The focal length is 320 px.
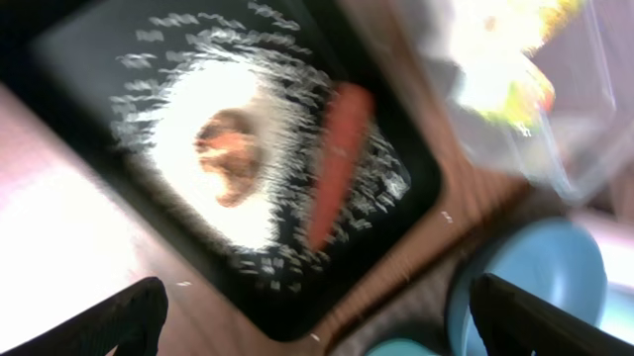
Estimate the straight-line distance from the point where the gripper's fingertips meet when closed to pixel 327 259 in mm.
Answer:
192

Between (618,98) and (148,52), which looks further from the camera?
(618,98)

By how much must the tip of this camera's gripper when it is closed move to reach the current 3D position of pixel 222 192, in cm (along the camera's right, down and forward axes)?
(-6.6, -2.4, 12.6)

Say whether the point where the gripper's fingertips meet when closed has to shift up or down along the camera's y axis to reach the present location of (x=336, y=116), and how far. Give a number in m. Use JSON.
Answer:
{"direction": "up", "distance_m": 0.081}

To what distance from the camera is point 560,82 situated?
1.102ft

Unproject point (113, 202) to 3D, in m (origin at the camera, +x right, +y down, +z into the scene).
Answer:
(-0.142, 0.016, 0.220)

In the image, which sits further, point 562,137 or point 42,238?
point 562,137

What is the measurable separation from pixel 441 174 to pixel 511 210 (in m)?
0.152

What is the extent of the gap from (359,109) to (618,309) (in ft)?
1.263

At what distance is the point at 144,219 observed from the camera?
22.9cm

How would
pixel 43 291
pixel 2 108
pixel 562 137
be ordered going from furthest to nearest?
1. pixel 562 137
2. pixel 43 291
3. pixel 2 108

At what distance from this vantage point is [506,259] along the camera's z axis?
1.175 ft

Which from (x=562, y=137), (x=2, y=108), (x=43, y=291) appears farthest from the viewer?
(x=562, y=137)

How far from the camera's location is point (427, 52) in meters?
0.280

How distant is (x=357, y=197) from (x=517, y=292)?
20.6cm

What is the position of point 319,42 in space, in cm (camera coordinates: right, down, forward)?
(0.0, -10.6, 24.8)

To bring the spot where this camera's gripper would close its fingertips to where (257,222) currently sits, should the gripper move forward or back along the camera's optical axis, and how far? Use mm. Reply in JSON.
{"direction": "forward", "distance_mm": 159}

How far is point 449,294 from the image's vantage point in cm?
33.6

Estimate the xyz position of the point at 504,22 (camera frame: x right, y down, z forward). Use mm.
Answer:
(156, -132, 268)

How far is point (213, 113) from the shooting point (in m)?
0.229

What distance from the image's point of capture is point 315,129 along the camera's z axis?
10.18 inches

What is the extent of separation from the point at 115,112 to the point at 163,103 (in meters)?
0.030

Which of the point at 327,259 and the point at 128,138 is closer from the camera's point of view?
the point at 128,138

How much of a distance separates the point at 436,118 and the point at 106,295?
30.7 centimetres

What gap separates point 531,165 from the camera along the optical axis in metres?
0.251

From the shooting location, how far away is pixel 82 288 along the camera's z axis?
0.735 ft

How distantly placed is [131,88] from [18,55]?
0.186ft
